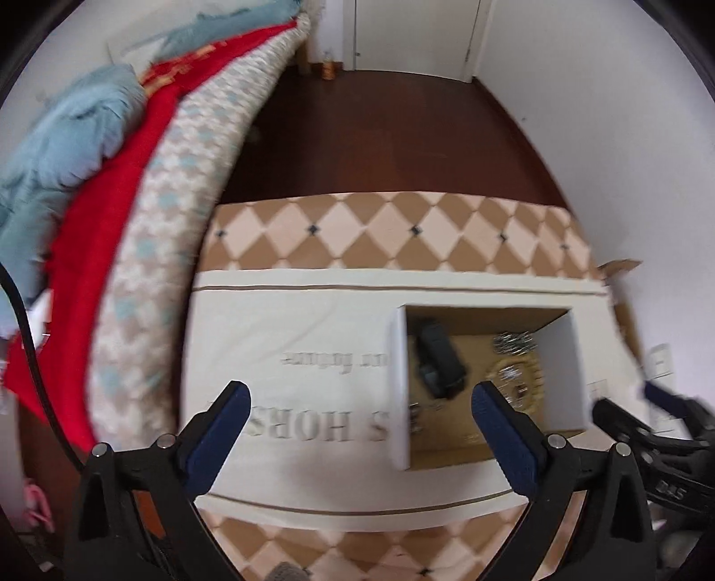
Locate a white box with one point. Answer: (400, 395)
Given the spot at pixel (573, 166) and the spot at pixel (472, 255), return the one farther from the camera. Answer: The spot at pixel (573, 166)
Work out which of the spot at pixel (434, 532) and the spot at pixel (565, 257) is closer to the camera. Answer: The spot at pixel (434, 532)
